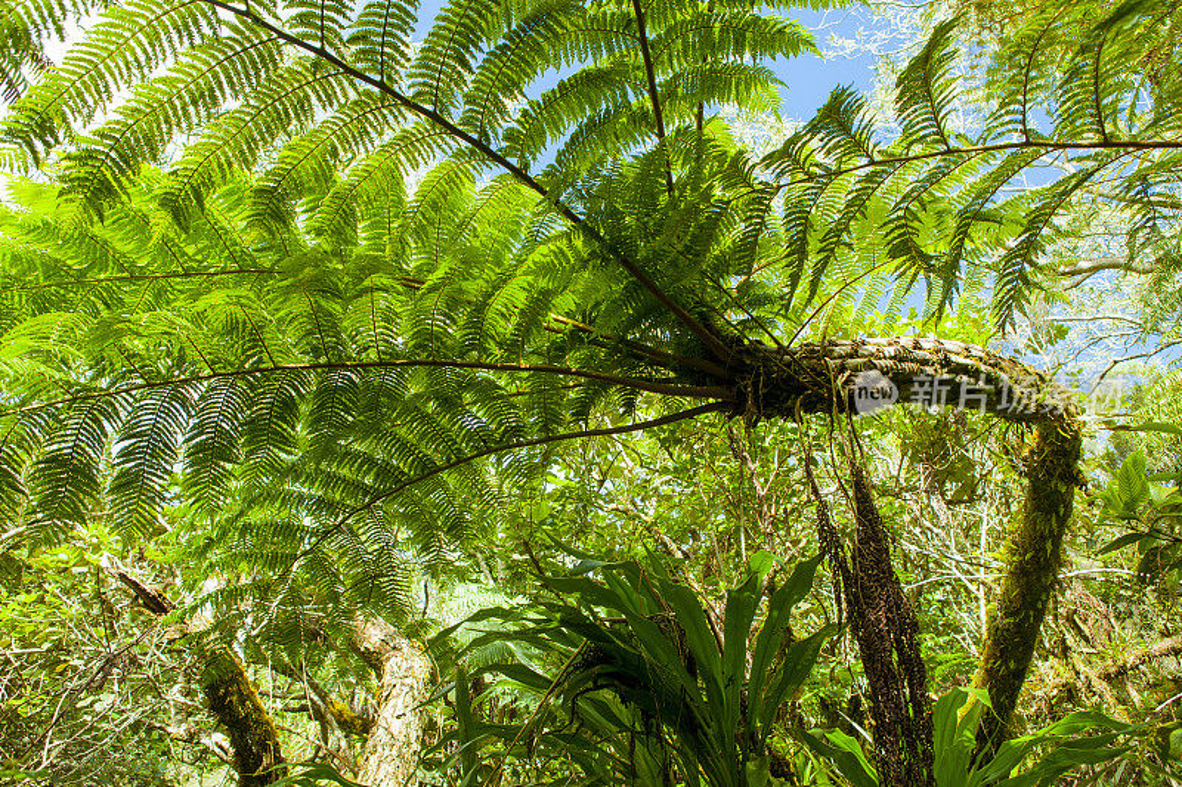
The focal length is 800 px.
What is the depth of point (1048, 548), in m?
2.610
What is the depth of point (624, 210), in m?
2.077
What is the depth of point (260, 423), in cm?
203.7
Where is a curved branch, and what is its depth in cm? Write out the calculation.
Location: (519, 446)
Edge pixels: (297, 558), (726, 402)
Apparent size = sqrt((726 - 297)^2 + (558 - 402)^2) = 456 px
Physical size ≈ 130.0 cm
Depth = focal length * physical size / apparent size = 800 * 130.0 / 456 = 228.1 cm
